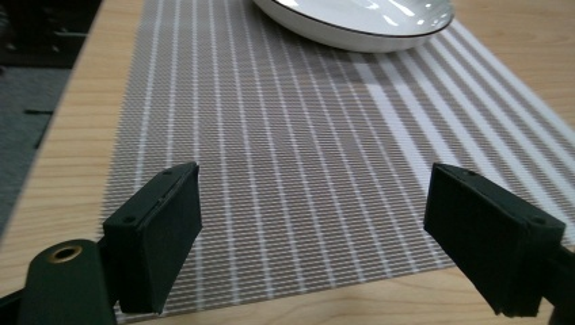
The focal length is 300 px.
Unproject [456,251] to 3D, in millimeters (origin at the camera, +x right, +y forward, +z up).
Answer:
(49, 85, -26)

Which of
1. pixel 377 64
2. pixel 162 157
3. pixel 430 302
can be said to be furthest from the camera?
pixel 377 64

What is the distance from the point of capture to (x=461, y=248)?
0.271 feet

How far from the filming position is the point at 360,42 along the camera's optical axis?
0.193 meters

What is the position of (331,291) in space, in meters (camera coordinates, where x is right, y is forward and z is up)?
(0.017, 0.116, -0.051)

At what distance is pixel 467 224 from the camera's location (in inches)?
3.14

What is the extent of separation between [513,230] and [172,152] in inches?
5.27

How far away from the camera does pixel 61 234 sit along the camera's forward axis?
112 mm

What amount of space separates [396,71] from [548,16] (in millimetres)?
300

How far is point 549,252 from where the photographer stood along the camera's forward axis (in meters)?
0.063

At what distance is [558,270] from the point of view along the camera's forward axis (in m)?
0.061

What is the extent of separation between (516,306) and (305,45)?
0.665 ft

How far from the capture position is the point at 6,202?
0.815 m

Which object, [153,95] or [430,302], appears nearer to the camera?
[430,302]

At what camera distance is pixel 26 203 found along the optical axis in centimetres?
11.8

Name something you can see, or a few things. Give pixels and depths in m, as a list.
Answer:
- white plate (360, 20): 0.265 m
- placemat (292, 148): 0.158 m

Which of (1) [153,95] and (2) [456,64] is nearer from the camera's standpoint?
(1) [153,95]

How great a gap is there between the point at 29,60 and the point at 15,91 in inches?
7.10
